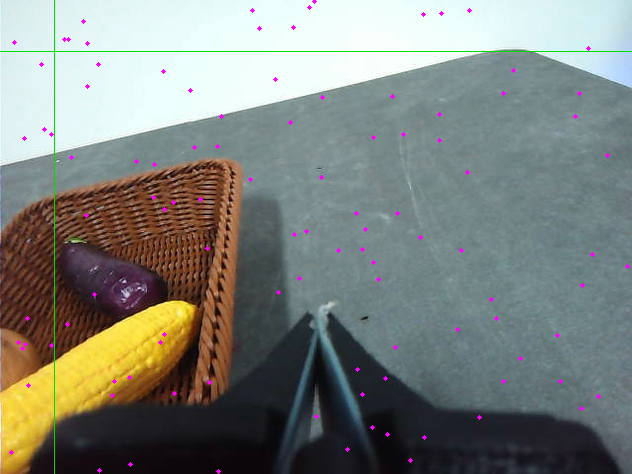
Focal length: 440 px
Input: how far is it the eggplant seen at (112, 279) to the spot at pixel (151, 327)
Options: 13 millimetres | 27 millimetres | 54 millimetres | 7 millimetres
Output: 54 millimetres
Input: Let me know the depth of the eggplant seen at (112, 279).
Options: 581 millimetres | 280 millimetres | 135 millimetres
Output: 280 millimetres
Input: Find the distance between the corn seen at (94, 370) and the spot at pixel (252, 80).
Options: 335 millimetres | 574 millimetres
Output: 574 millimetres
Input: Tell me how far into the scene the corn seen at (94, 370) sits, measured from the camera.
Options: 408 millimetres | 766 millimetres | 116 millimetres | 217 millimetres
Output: 217 millimetres
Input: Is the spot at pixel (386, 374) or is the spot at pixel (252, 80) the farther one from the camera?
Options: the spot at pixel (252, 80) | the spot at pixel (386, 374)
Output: the spot at pixel (252, 80)
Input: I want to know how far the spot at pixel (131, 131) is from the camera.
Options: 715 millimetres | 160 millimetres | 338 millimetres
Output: 715 millimetres
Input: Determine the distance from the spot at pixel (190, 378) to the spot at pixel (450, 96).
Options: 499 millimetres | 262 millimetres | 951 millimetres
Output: 499 millimetres
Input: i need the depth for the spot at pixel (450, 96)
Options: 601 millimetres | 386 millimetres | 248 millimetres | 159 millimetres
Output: 601 millimetres
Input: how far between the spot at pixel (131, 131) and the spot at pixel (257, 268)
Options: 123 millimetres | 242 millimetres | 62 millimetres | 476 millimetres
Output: 476 millimetres
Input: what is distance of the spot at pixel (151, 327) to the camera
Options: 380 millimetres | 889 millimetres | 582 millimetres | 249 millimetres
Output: 249 millimetres
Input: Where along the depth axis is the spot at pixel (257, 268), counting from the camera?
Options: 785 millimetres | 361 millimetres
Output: 361 millimetres
